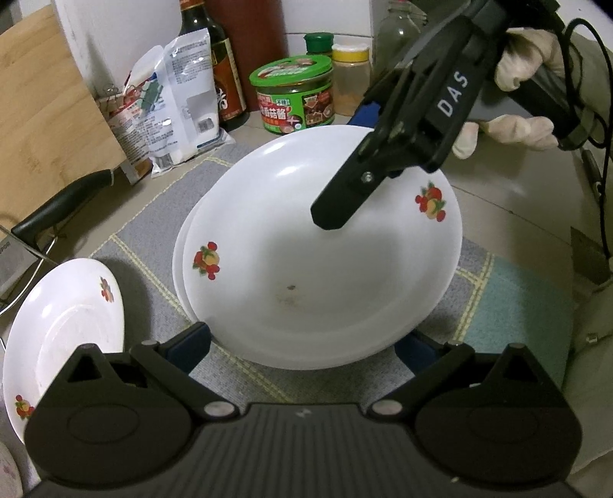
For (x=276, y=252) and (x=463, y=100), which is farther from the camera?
(x=276, y=252)

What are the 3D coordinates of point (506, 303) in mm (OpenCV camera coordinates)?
(149, 35, 169)

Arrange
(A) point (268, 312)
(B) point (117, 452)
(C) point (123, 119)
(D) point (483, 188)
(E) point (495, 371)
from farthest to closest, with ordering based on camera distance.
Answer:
(C) point (123, 119)
(D) point (483, 188)
(A) point (268, 312)
(E) point (495, 371)
(B) point (117, 452)

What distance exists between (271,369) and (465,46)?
201mm

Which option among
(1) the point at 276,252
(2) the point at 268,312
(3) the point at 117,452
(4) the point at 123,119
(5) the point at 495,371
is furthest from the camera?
(4) the point at 123,119

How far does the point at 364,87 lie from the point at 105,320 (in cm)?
38.9

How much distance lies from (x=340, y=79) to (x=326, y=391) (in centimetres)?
34.8

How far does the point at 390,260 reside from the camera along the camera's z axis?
6.69 inches

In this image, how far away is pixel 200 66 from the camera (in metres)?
0.260

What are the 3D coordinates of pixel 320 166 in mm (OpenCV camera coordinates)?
(13, -69, 212)

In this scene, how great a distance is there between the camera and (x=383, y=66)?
0.302 metres

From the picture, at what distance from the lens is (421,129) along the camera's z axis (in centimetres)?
9.3

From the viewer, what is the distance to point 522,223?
21.1 centimetres

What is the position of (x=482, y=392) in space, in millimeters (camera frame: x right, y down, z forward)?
(47, 36, 58)

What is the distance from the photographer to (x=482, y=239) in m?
0.207

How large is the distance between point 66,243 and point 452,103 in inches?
16.15

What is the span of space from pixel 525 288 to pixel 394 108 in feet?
0.574

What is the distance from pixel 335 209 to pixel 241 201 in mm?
92

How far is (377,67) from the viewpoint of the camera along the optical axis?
0.308 metres

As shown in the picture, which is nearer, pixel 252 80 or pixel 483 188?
pixel 483 188

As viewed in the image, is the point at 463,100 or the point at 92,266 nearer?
the point at 463,100

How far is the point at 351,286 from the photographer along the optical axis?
0.164 meters

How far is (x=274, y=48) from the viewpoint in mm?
338
